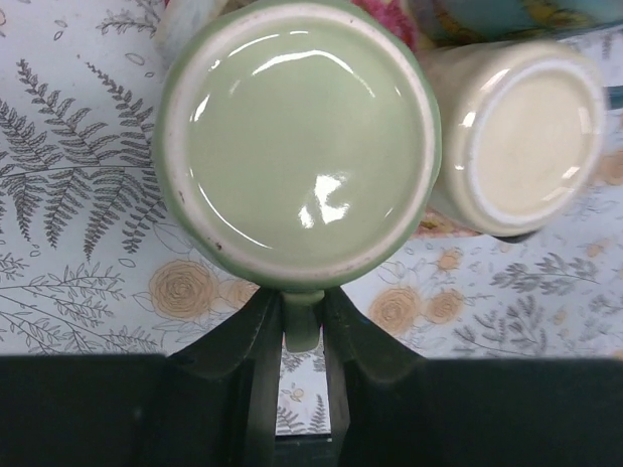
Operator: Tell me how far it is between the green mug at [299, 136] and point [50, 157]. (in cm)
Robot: 16.1
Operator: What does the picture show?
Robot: A black gripper holds a pale green ceramic piece, seen from its underside, above a surface patterned with ferns and flowers, with a cream ceramic piece and other colourful items nearby.
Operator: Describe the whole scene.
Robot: Two black gripper fingers at the bottom pinch a narrow part of a glossy pale green ceramic piece with a round base. To its right is a cream ceramic piece, with teal and pinkish-red patterned items partly visible at the top. Beneath them is a white surface printed with grey ferns and tan flowers.
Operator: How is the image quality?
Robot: Slightly soft, with bright glare spots
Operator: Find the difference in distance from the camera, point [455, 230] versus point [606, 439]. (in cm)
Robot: 23.6
